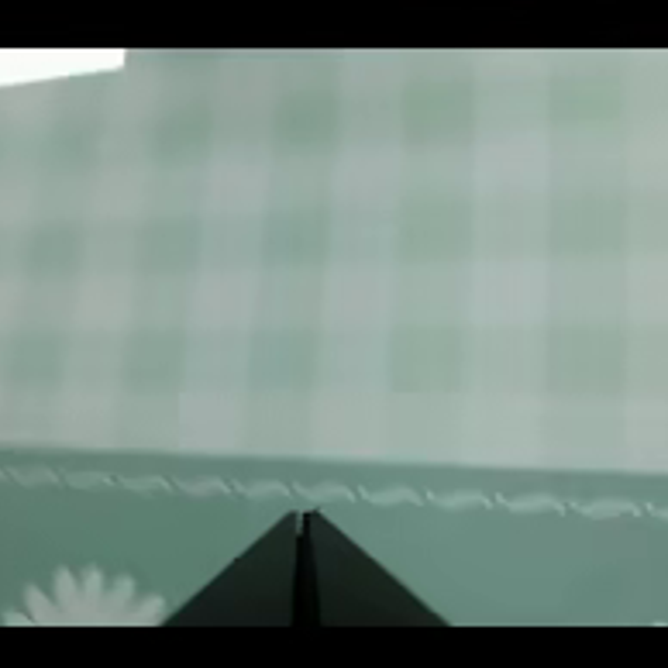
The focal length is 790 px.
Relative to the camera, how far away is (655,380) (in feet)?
1.334

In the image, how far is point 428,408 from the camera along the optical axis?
428 millimetres

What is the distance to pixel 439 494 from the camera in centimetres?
41.7

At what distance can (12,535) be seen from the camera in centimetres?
46.2

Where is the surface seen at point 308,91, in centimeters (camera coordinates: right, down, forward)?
(-1.6, -14.6, 48.5)

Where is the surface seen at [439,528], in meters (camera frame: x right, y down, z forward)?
(0.055, 0.102, 0.412)

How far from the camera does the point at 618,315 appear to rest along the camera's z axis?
0.418m

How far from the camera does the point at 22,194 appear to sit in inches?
20.40

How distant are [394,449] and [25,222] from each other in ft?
0.931

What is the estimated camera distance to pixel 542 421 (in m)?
0.414

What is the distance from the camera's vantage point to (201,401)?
0.456 m

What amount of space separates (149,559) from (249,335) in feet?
0.462

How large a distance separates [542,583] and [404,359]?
13.6 centimetres

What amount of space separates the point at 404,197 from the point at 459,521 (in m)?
0.183

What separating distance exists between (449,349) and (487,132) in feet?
0.407

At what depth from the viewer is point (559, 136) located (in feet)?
1.450

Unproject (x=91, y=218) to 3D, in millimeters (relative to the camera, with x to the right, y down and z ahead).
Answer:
(-155, -74, 501)

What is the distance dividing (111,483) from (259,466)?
0.092m
